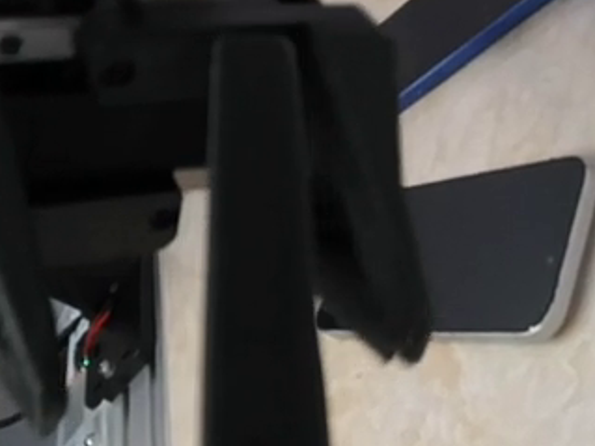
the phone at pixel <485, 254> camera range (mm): 357
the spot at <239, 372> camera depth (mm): 87
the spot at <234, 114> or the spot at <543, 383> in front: spot at <234, 114>
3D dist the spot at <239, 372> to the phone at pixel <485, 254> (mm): 280
